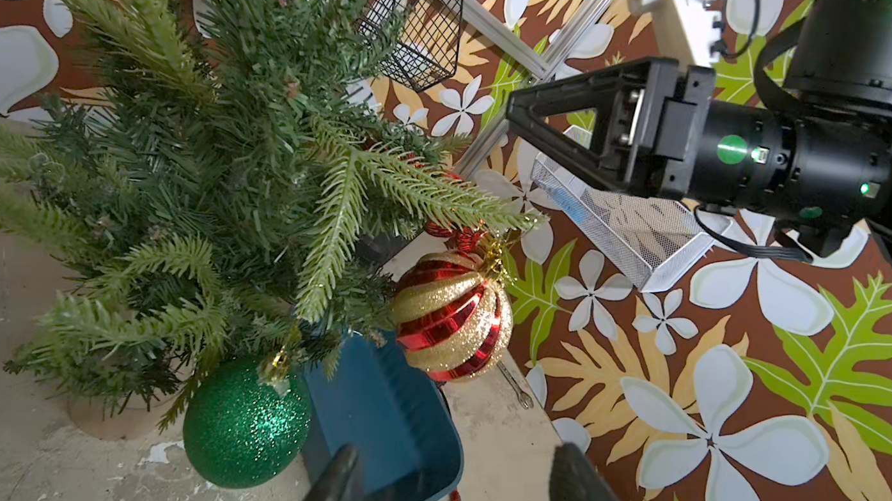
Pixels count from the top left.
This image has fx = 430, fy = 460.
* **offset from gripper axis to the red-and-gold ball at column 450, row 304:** 0.2 in to the left, then 2.2 in down.
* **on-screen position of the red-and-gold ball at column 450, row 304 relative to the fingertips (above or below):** Above.
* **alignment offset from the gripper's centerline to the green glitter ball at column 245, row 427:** 3.8 in to the left, then 2.9 in down.
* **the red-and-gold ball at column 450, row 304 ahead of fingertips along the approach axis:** 5.2 in.
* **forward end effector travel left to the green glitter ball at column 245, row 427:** 2.8 in.
